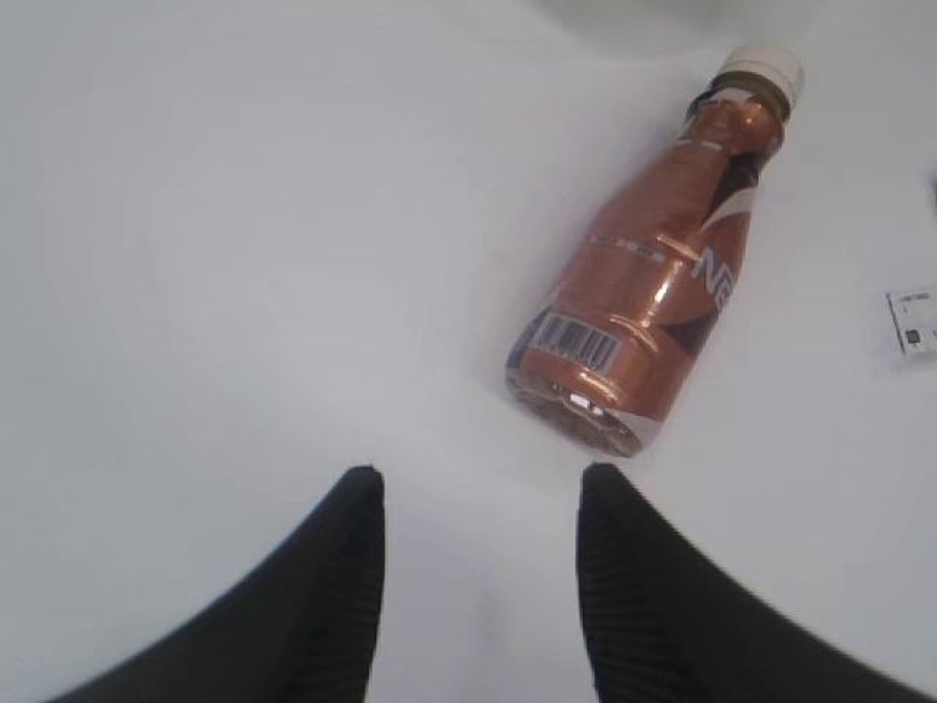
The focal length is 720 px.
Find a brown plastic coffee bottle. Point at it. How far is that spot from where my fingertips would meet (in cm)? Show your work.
Where the fingertips would meet: at (483, 516), depth ≈ 12.0 cm
Brown plastic coffee bottle: at (603, 359), depth ≈ 22.8 cm
Forward = object depth − fingertip depth = 22.8 − 12.0 = 10.8 cm
Right of the fingertips ≈ 4.0 cm
Down from the fingertips ≈ -2.1 cm
Total distance = √(forward² + right² + down²) = √(10.8² + 4.0² + (-2.1)²) = 11.7 cm
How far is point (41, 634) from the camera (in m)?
0.25
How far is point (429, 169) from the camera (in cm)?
30.2
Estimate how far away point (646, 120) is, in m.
0.31
